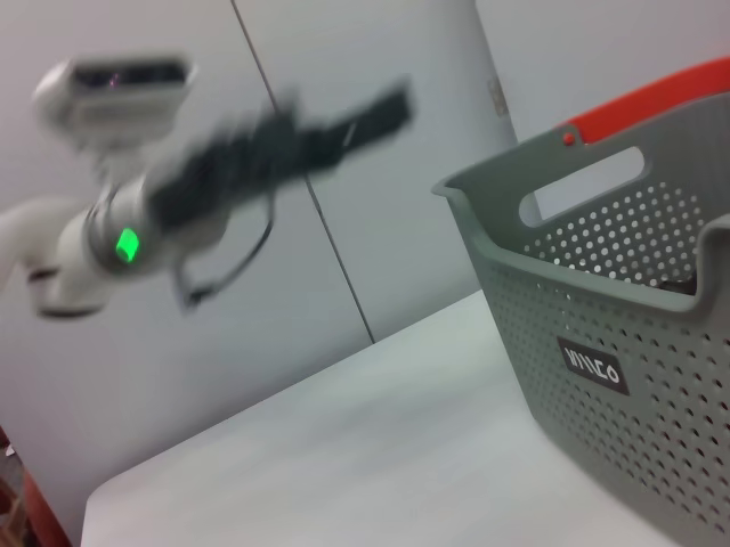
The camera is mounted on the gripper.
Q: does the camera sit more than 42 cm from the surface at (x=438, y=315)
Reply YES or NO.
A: YES
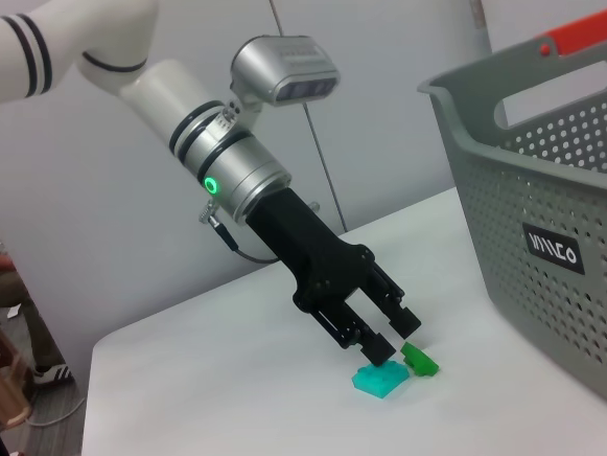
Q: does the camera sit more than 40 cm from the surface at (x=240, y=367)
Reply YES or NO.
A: YES
